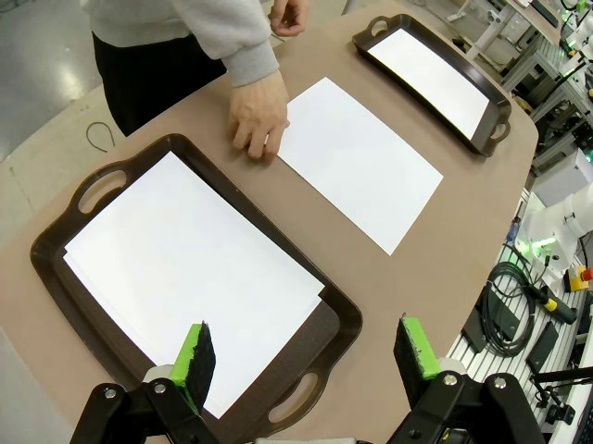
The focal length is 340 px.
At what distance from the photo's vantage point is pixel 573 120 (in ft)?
5.690

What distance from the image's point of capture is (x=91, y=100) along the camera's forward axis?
1.450 meters

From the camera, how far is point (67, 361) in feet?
1.112

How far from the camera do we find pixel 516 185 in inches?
25.41

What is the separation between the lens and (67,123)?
137.5cm

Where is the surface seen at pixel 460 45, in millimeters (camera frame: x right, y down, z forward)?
(1458, -1570, 2396)

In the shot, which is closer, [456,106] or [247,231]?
[247,231]

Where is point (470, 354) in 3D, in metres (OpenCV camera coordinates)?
(0.385, 0.286, 0.623)

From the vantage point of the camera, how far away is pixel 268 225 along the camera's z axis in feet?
1.458

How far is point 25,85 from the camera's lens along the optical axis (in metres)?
1.404

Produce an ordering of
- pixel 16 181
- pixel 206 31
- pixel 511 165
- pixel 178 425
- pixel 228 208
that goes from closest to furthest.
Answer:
pixel 178 425
pixel 206 31
pixel 228 208
pixel 511 165
pixel 16 181

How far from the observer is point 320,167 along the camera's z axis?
0.527 m

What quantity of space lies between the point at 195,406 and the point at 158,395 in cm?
2.0

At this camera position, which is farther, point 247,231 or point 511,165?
point 511,165

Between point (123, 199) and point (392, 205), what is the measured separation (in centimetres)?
41.5

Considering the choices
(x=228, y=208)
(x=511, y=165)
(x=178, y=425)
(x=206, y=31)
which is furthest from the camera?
(x=511, y=165)

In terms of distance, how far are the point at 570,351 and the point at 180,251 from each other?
3.534 feet

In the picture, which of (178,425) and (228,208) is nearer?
(178,425)

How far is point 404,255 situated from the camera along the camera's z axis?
1.663 ft

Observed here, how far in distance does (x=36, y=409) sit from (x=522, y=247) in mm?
1822

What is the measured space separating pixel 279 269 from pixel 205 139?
0.233m

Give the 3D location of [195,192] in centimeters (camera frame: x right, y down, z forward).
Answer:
(-13.9, -4.4, 45.8)

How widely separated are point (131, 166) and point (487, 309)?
760mm
